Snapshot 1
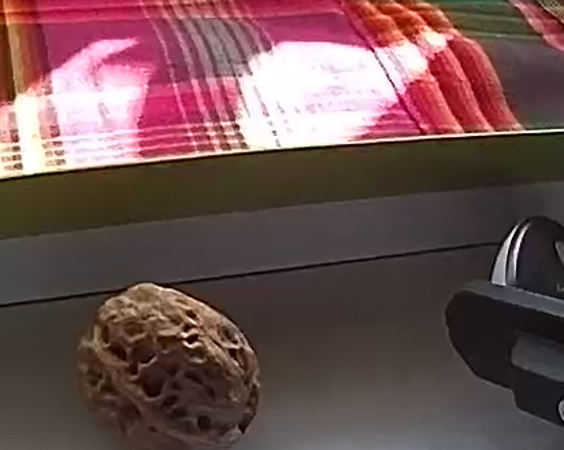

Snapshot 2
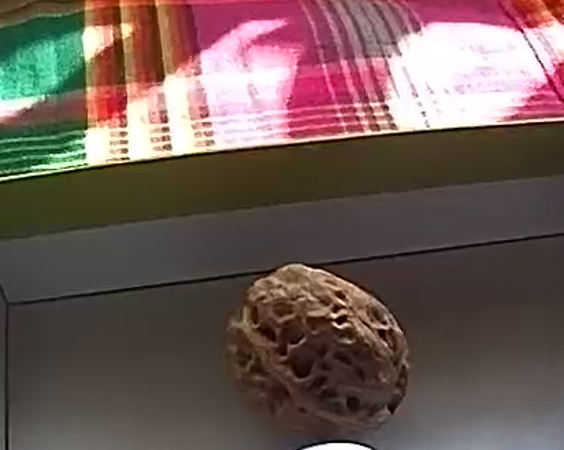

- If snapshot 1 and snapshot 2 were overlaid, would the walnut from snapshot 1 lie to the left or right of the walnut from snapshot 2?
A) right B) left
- B
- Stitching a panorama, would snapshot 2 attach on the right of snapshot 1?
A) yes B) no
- B
